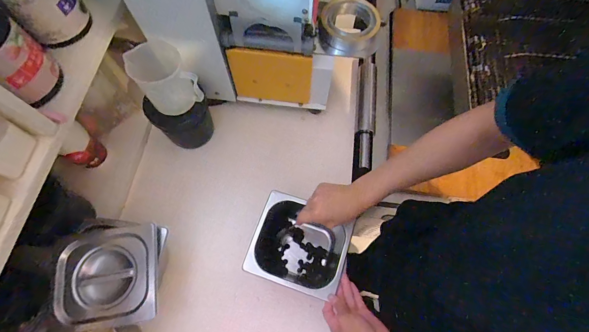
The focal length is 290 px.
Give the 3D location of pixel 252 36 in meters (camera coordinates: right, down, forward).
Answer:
(-0.079, -0.244, 0.550)

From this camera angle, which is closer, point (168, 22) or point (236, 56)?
point (168, 22)

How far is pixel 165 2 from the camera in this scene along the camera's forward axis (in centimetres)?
48.1

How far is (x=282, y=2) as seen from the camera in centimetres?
49.2

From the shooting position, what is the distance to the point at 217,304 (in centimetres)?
60.3

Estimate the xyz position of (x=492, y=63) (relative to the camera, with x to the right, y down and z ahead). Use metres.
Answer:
(0.416, -0.215, 0.613)

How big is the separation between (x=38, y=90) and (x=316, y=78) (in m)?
0.482

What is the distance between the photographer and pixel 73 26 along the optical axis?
1.642 ft

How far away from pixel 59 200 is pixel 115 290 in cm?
22.1

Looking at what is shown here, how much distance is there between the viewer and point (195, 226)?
67.9 cm

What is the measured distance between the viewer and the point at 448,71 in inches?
26.90

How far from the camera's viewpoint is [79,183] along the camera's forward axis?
1.979 feet

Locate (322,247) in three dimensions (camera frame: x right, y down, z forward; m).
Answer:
(0.061, 0.174, 0.626)

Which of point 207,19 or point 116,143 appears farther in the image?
point 116,143

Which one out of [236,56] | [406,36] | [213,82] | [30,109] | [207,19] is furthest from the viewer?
[406,36]

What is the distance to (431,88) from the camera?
72.3cm

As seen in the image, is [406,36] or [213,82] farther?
[406,36]

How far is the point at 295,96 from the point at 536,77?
0.504 m

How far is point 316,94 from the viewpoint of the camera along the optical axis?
67.9cm

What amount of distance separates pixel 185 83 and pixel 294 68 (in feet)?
0.726

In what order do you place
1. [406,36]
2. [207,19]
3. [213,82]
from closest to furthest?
[207,19] → [213,82] → [406,36]

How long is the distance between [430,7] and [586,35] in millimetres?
405

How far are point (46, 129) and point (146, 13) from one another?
0.810 feet
